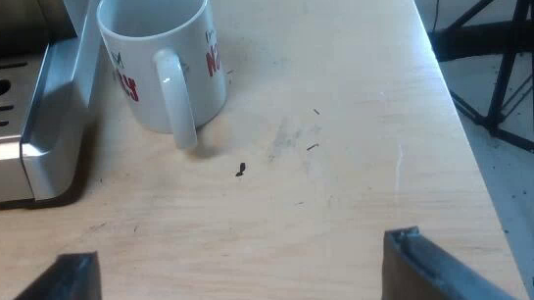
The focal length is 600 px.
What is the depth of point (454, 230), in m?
0.379
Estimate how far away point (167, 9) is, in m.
0.463
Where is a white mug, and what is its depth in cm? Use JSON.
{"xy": [156, 25], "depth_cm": 47.2}
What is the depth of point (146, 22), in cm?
46.7
